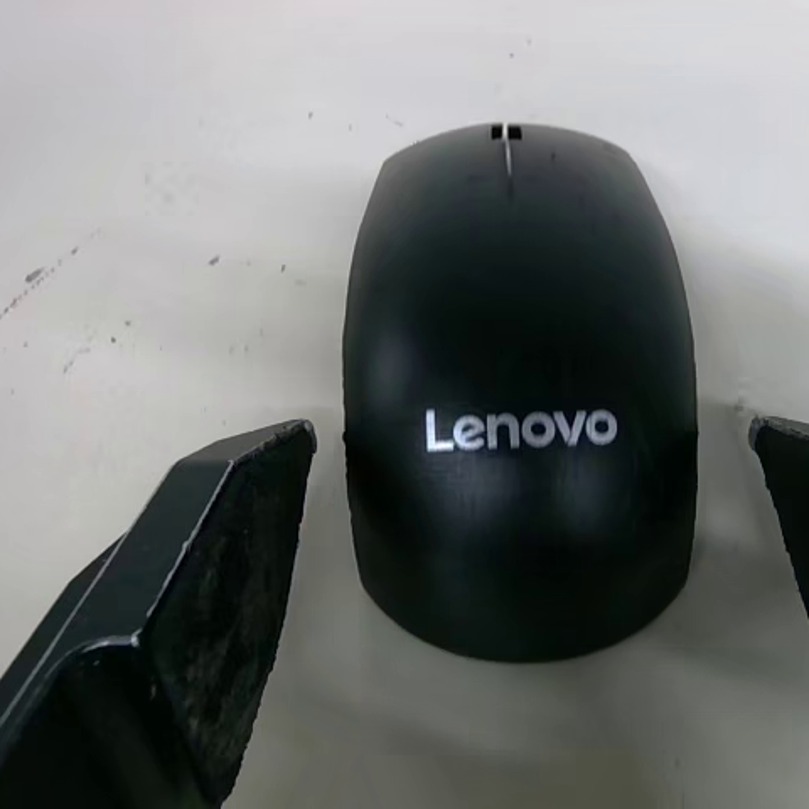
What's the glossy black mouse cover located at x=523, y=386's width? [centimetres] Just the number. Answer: 5.3
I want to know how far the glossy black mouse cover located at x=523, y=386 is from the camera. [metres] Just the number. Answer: 0.088
